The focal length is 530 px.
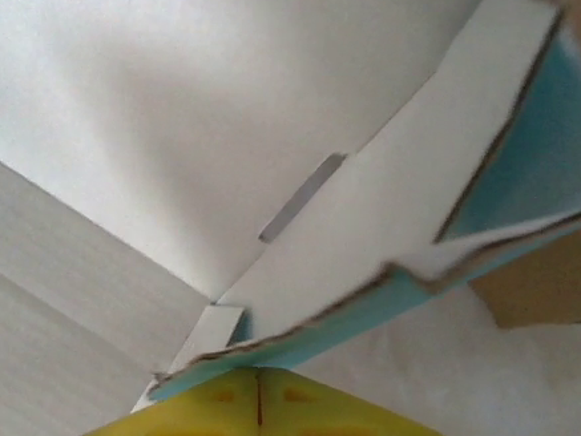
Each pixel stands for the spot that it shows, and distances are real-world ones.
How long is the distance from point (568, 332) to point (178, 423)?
172mm

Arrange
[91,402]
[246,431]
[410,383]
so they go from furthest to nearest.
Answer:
[410,383], [91,402], [246,431]

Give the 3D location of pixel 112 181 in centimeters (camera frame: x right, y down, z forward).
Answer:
(-5.4, -1.1, 15.4)

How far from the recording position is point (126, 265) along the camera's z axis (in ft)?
0.522

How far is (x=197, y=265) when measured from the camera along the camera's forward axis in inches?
6.39

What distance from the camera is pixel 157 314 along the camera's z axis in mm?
159

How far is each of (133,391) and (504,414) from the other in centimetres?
12.4

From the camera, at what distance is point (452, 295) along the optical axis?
188 mm

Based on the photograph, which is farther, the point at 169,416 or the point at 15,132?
the point at 15,132

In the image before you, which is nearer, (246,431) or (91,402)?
(246,431)

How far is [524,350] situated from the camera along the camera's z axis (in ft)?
0.628

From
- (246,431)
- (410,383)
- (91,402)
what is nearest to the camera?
(246,431)

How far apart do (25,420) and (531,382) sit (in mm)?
164

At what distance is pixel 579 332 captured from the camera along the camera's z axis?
0.199 meters

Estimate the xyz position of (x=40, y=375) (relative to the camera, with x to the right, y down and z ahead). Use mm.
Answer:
(-72, 45, 146)

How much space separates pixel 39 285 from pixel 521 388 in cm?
16.3

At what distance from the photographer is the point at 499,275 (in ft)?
0.577

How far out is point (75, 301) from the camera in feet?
0.501

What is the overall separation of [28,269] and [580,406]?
0.192 meters

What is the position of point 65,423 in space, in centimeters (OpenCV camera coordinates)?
(-6.4, 5.8, 14.6)

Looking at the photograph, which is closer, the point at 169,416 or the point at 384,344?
the point at 169,416

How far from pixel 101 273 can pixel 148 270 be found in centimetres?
1.4

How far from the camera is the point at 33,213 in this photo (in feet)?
0.506
